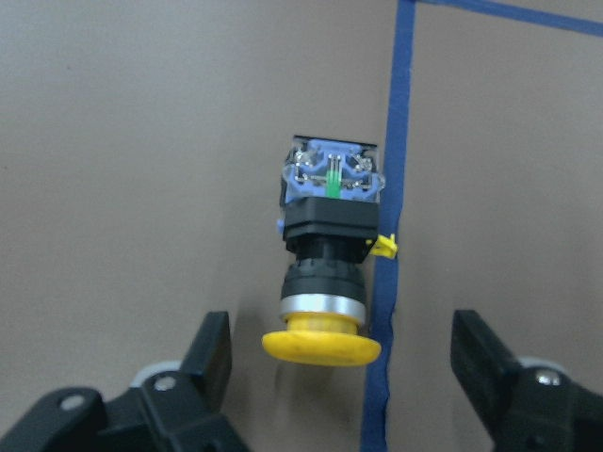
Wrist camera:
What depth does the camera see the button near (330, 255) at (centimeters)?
14.8 centimeters.
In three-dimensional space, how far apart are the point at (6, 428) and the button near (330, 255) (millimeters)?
121 millimeters
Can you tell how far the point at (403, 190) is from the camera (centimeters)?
It's 19.0 centimeters away.
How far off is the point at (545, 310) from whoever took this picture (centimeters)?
Around 17.7 centimeters.
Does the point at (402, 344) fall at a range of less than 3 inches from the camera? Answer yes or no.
No.
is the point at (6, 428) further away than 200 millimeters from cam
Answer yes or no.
No.
